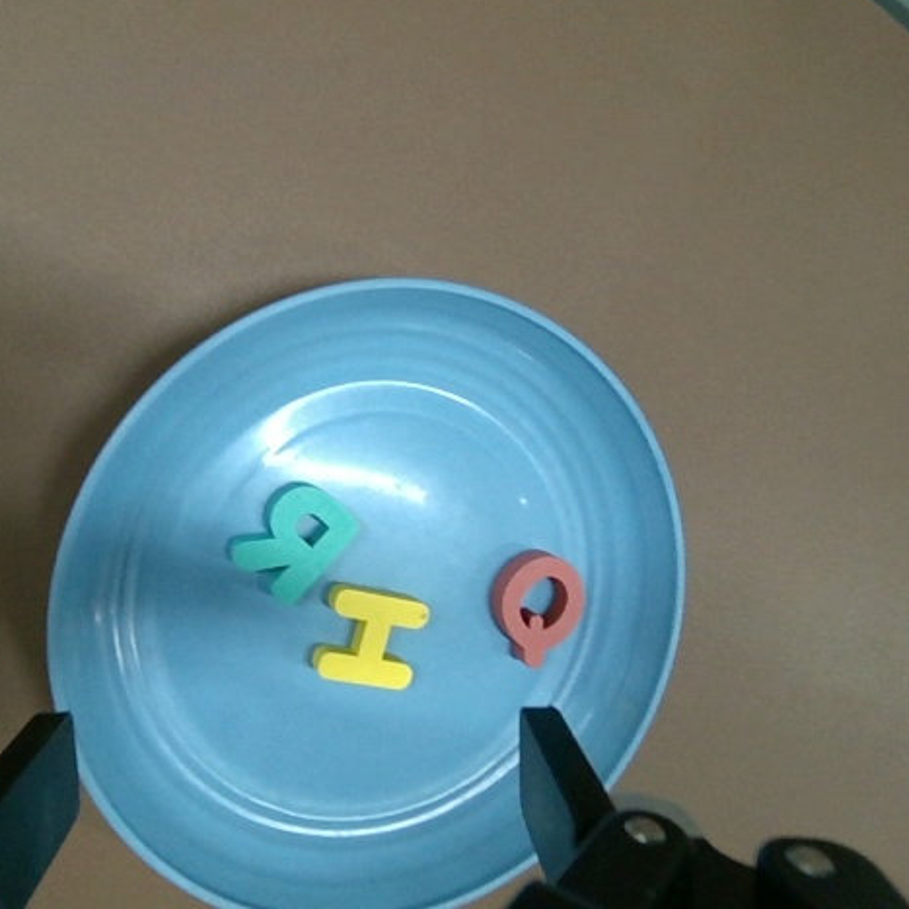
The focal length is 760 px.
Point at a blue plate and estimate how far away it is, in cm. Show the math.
Location: (364, 464)
Edges: (51, 594), (684, 594)
Size in pixels = 684 - 51 = 633 px
Real size ≈ 19.4 cm
Distance from the camera = focal length × real size / size in pixels = 760 × 19.4 / 633 = 23.3 cm
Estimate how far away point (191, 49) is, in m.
0.21
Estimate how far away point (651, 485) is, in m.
0.24
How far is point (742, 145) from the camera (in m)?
0.27
